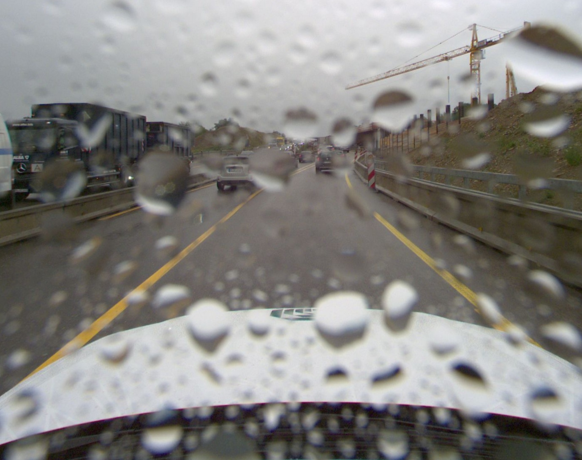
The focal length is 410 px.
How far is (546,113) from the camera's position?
18.0 metres

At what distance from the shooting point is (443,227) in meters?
8.55

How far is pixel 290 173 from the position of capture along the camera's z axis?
29.3 metres

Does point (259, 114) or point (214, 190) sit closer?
point (214, 190)

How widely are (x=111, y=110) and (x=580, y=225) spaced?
17.6m

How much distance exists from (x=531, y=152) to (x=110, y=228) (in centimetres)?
1439

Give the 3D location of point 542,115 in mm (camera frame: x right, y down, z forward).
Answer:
(11658, -5239, 18094)

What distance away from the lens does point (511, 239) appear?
6191mm

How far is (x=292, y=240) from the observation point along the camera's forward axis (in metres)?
7.46

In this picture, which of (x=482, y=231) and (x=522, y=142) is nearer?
(x=482, y=231)

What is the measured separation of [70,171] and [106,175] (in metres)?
2.26

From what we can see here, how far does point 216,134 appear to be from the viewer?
17.0m

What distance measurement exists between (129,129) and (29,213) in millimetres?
14060

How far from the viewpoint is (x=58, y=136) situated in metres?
16.8

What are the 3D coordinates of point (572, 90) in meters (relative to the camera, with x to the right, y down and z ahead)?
(13.74, -6.71, 18.81)

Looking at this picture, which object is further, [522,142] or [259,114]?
[259,114]

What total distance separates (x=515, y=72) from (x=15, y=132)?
217 feet

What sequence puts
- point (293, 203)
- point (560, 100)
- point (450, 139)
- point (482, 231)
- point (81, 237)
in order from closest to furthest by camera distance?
point (482, 231), point (81, 237), point (293, 203), point (560, 100), point (450, 139)

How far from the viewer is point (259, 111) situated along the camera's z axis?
36.5 meters

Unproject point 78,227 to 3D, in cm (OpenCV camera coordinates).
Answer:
(-485, -13, 958)

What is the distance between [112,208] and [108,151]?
7.49m

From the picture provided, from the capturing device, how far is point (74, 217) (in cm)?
964

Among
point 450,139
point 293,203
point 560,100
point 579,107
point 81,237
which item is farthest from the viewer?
point 450,139
